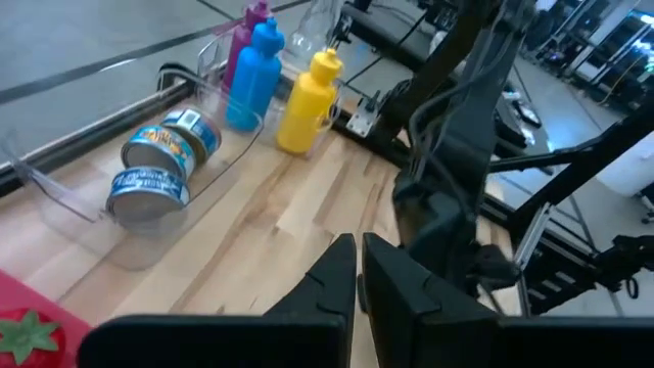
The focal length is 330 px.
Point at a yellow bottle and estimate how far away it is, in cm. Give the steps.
Pixel: (312, 98)
Opposite edges: (293, 151), (329, 50)
Apparent span = sqrt((329 - 293)**2 + (151 - 50)**2) = 107 px
Physical span ~ 19.3 cm
Depth = focal length * physical span / apparent span = 330 * 19.3 / 107 = 59.5 cm
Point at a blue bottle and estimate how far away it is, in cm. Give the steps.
Pixel: (258, 64)
Opposite edges: (236, 69), (278, 79)
Apparent span = sqrt((278 - 236)**2 + (79 - 69)**2) = 43 px
Physical span ~ 7.0 cm
Depth = focal length * physical span / apparent span = 330 * 7.0 / 43 = 53.7 cm
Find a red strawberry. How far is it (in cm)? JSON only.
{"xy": [33, 338], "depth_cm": 25.4}
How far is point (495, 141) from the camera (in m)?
0.352
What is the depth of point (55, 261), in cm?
34.8
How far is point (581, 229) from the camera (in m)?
2.880
